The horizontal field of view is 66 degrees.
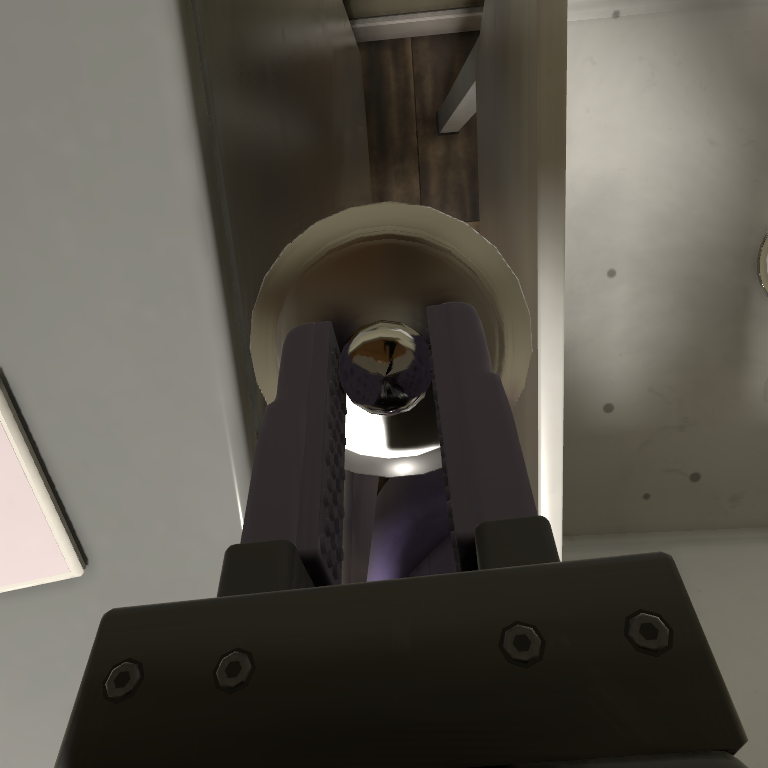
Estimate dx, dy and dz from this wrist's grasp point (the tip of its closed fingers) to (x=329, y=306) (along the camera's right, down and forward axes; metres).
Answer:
(-0.013, -0.008, 0.006)

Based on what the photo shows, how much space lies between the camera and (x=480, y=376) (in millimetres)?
105

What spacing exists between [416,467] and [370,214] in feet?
0.205

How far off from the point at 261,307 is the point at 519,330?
61 millimetres

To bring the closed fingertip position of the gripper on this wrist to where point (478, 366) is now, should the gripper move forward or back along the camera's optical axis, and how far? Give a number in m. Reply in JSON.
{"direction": "back", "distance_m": 0.023}

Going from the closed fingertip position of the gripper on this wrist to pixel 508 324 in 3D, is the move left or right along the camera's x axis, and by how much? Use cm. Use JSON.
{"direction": "right", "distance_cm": 2.9}

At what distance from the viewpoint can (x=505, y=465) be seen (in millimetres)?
90

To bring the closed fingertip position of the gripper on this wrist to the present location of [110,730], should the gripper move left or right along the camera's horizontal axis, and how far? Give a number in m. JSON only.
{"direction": "left", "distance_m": 0.029}

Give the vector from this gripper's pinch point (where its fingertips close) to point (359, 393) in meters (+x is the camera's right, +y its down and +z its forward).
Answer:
(-0.005, 0.011, -0.008)

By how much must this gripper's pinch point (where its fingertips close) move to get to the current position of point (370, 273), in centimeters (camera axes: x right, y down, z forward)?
(-0.3, -1.6, 0.3)

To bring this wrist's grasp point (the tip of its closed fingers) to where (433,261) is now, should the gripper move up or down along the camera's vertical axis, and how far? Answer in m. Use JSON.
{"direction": "up", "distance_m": 0.018}

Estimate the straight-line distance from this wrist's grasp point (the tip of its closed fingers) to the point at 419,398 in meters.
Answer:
0.016

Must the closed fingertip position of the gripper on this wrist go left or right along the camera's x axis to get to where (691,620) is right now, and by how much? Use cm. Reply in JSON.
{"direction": "right", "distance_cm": 3.2}

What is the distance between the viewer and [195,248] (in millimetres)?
188

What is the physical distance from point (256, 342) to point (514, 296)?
0.202ft

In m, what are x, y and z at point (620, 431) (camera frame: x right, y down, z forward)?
(0.206, 0.041, 0.515)

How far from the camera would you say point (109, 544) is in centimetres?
22.1

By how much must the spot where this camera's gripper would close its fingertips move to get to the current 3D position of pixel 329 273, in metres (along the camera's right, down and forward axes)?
(-0.012, -0.016, 0.004)

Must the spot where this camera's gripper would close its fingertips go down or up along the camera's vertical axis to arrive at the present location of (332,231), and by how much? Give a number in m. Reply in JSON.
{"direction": "up", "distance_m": 0.025}

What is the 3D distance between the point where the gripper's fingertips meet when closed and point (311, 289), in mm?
21
